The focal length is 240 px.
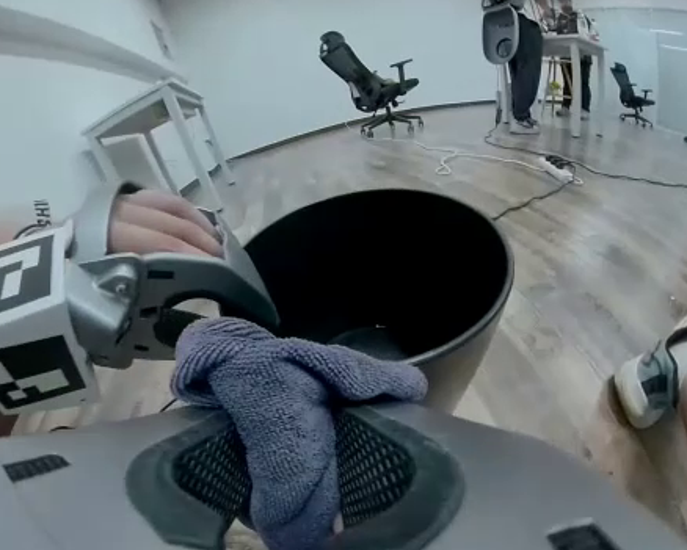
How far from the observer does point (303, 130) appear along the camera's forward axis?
3.247m

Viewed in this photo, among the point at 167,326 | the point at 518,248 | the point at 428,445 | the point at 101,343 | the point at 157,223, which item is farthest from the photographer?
the point at 518,248

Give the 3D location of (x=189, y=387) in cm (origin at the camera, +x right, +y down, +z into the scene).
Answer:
(-5.6, 4.3, 7.2)

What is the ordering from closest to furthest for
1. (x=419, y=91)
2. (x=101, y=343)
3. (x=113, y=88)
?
(x=101, y=343)
(x=113, y=88)
(x=419, y=91)

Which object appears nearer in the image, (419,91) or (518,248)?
(518,248)

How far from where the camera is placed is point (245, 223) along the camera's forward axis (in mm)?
985

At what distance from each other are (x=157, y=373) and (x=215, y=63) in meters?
3.963

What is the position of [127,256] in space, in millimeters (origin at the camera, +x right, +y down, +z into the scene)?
(-103, -9, 85)

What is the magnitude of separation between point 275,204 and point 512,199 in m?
0.978

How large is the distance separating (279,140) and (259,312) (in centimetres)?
382.6

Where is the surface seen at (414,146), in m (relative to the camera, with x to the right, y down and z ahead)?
(0.505, -0.861, 1.494)

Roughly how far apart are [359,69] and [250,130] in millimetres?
2036

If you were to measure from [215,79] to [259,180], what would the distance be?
2515 millimetres

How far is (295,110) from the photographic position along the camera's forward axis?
9.962 ft

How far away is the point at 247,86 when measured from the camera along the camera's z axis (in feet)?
8.686

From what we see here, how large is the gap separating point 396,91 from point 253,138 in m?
2.221

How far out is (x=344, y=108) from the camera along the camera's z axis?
3200mm

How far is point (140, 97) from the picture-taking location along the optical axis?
29.00 inches

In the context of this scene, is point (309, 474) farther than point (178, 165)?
No

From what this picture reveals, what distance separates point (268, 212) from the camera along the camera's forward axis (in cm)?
102.6

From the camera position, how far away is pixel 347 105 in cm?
318.2

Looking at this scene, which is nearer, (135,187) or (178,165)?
(135,187)

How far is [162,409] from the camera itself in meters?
0.303
